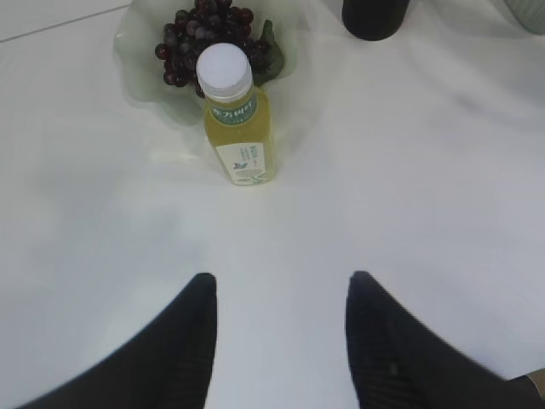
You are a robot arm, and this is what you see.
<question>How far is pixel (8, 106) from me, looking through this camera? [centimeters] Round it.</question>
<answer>I'd estimate 54 cm.</answer>
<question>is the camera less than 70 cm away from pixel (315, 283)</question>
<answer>Yes</answer>
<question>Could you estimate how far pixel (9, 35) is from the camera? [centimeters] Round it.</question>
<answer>I'd estimate 58 cm.</answer>
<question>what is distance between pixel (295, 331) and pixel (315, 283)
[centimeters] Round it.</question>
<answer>Looks like 6 cm.</answer>
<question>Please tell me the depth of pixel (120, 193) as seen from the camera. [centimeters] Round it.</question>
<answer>I'd say 50 cm.</answer>
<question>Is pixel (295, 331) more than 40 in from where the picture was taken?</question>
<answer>No</answer>
